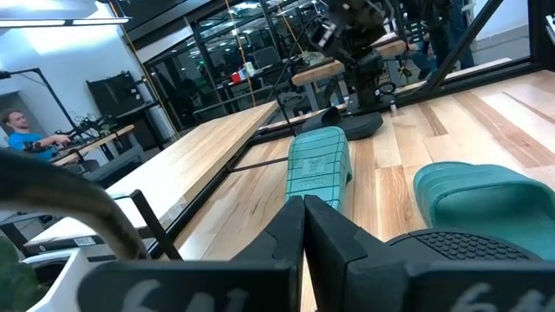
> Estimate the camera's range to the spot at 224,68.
about 4.173 metres
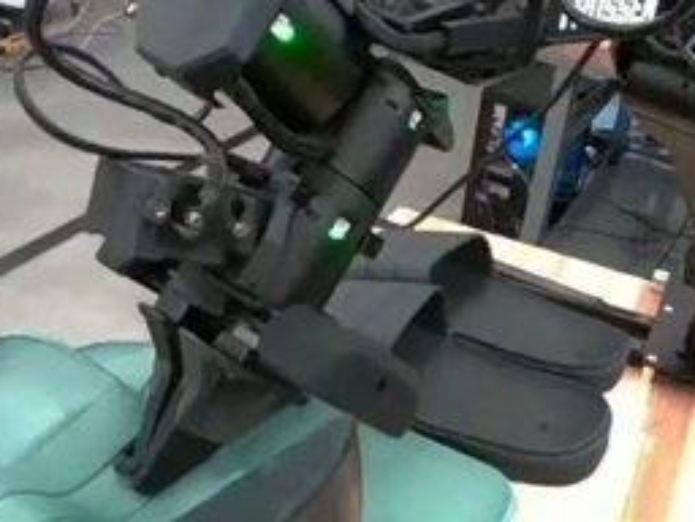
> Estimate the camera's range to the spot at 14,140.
about 3.212 metres
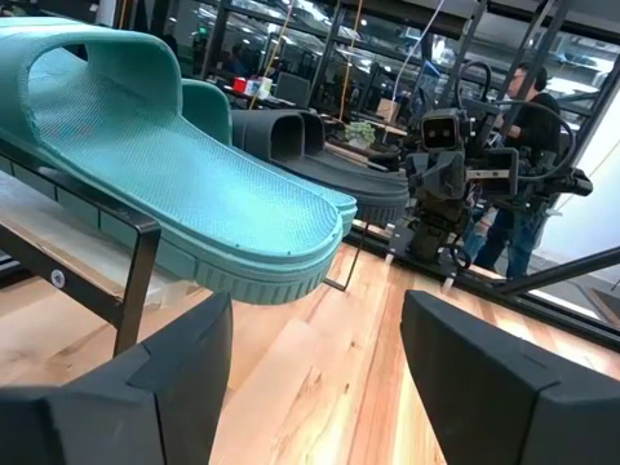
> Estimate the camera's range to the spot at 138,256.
about 0.145 metres
